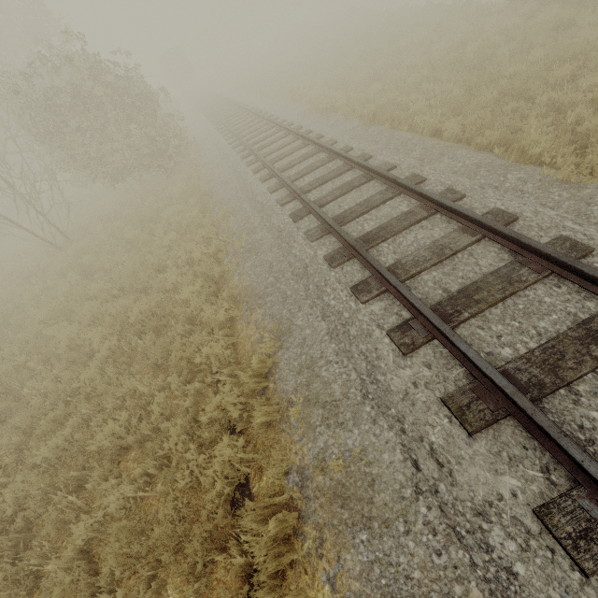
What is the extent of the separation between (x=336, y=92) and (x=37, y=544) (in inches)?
635

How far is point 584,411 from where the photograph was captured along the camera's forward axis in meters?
2.50

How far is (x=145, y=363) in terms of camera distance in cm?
558

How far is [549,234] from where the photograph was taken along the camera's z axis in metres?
3.83

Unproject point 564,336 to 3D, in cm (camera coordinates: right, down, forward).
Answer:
(257, 37, 289)

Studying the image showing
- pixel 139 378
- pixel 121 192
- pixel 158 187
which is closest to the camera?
pixel 139 378

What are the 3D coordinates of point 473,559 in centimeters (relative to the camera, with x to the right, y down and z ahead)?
(131, 196, 225)

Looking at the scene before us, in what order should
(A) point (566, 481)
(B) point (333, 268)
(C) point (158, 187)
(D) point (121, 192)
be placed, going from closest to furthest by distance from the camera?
(A) point (566, 481) < (B) point (333, 268) < (C) point (158, 187) < (D) point (121, 192)

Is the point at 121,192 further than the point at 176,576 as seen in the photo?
Yes

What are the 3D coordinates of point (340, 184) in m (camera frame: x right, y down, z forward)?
(0.95, -2.62, 6.84)

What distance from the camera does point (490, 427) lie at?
2.66m

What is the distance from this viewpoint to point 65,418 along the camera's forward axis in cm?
555

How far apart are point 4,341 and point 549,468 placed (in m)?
11.4

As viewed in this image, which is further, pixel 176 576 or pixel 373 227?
pixel 373 227

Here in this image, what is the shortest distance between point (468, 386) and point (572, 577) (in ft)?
4.48

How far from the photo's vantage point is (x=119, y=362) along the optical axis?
6246mm

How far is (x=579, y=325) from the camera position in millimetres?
2912

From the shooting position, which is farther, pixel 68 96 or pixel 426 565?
pixel 68 96

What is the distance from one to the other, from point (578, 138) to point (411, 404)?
6.30 metres

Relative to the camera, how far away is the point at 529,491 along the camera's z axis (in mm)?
2287

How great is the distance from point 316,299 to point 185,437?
267cm
